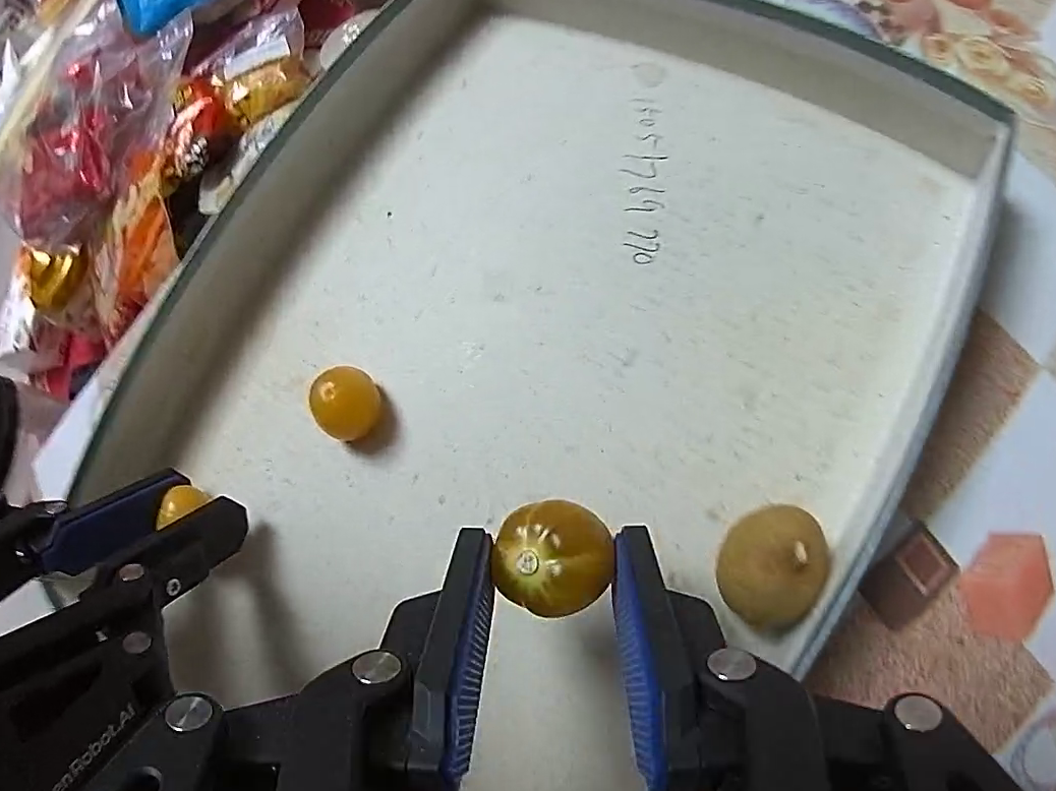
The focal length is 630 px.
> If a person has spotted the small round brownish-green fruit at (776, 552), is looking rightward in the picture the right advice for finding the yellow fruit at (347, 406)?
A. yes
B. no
B
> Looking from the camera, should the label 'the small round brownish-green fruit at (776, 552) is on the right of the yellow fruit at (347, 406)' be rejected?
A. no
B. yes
A
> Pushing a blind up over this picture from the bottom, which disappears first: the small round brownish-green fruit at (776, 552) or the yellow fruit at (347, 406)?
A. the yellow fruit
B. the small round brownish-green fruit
B
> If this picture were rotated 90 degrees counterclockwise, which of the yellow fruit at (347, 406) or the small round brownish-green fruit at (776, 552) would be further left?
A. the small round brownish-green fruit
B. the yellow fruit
B
